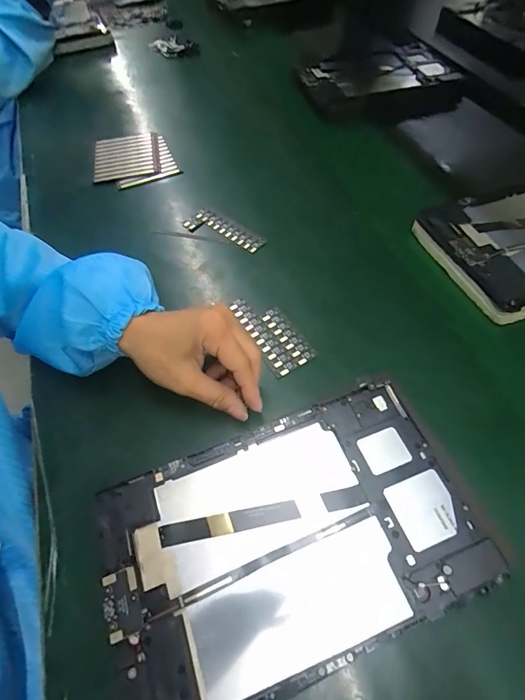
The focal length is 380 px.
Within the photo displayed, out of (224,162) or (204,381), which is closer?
(204,381)

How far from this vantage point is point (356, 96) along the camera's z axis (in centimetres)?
58.5

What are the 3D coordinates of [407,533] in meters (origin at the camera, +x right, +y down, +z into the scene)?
(0.095, 0.120, 0.251)

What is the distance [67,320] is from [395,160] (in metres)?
0.585

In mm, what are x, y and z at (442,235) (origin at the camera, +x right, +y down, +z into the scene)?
(191, -122, 408)

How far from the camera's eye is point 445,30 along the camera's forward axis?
2.683ft

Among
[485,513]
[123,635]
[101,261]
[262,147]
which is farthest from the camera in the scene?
[262,147]

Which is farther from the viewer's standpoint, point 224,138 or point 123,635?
point 224,138

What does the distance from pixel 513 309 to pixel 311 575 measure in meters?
0.345

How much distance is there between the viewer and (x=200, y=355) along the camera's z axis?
0.290m

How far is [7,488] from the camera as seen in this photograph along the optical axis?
0.280m

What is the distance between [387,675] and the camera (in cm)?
23.6

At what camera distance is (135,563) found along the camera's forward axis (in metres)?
0.251

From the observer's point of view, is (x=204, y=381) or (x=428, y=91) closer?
(x=204, y=381)

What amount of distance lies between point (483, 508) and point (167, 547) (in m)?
0.218

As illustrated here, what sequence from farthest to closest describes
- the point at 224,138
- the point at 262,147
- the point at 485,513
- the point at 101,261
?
the point at 224,138 → the point at 262,147 → the point at 101,261 → the point at 485,513

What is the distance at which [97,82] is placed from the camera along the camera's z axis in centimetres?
79.2

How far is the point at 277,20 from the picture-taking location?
91.8 cm

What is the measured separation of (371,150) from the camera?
0.640 meters

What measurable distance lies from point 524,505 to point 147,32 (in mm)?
1014

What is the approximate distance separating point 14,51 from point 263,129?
50.3cm

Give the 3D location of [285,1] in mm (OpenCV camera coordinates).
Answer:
(53, -812, 896)

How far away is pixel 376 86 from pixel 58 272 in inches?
22.55
